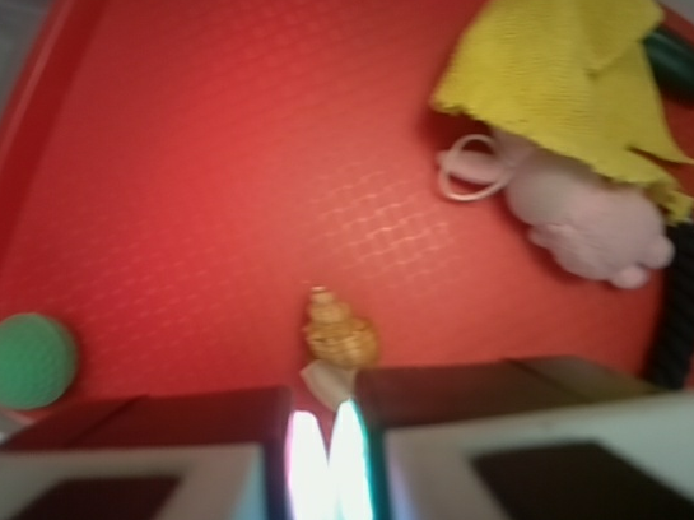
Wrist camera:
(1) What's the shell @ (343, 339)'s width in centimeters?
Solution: 2.1
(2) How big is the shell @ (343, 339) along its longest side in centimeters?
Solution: 3.3
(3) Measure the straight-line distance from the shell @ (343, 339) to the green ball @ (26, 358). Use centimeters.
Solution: 13.0
